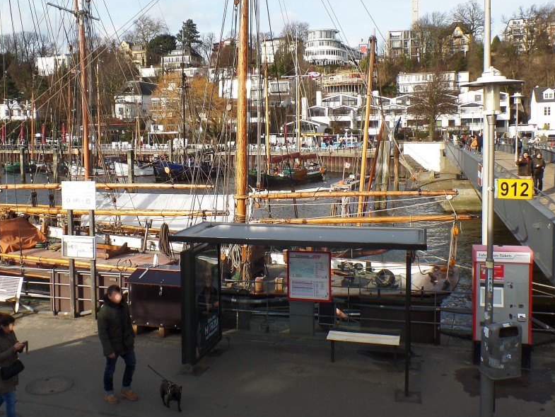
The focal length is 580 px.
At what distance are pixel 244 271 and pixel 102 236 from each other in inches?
179

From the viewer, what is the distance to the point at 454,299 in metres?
16.5

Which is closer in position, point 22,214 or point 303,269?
point 303,269

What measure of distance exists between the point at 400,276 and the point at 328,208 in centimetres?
2724

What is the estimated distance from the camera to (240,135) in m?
14.9

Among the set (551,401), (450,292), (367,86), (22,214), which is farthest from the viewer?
(367,86)

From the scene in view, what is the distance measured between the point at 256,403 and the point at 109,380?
1.76 metres

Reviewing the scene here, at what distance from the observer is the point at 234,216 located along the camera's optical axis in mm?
15837

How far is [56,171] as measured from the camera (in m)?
26.0

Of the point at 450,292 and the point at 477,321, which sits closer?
the point at 477,321

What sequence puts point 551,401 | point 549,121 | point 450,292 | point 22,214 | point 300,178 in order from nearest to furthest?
point 551,401 → point 450,292 → point 22,214 → point 300,178 → point 549,121

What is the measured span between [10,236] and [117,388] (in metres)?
7.95

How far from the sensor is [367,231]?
826cm

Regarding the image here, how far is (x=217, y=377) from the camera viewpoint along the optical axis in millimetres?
7690

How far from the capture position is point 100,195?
2292 centimetres

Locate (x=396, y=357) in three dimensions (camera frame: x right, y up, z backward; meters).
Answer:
(1.67, -2.07, -8.22)

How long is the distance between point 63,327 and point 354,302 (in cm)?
476

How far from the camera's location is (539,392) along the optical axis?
7278mm

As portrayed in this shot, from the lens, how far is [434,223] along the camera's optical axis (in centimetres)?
3239

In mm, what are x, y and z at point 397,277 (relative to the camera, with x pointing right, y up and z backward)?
(2554, -1460, -12403)

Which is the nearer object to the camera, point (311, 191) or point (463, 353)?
point (463, 353)

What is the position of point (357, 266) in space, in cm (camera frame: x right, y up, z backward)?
(185, -133, -1352)

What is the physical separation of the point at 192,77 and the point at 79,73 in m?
49.4
